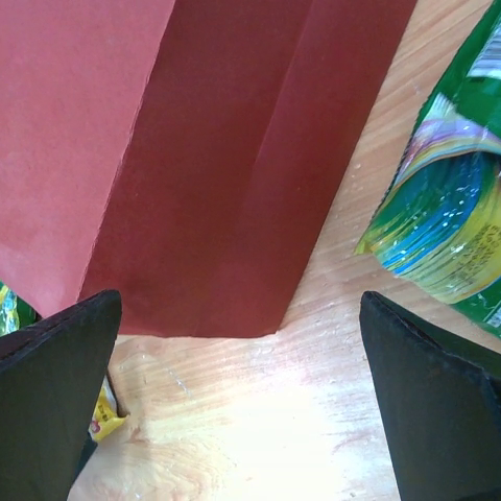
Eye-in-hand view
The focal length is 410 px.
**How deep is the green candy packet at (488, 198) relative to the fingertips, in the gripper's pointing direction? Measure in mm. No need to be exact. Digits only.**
19

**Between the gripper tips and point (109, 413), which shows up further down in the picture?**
point (109, 413)

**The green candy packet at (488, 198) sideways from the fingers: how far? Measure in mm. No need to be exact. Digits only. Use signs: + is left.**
-85

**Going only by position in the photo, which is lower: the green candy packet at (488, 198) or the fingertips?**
the fingertips

